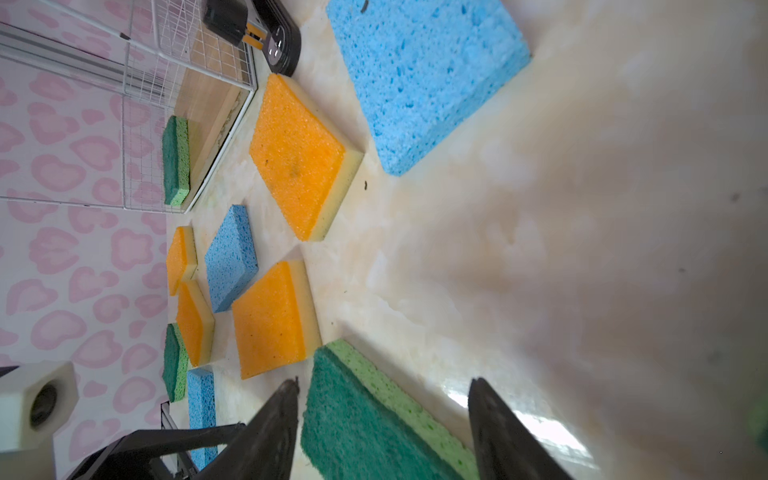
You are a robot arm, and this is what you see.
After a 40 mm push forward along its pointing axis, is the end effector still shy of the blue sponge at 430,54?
Yes
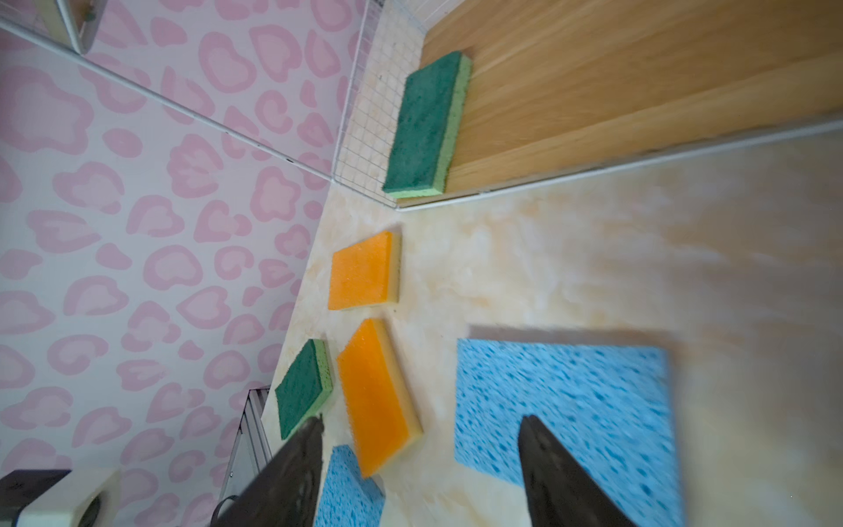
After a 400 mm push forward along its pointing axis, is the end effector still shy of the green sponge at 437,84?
No
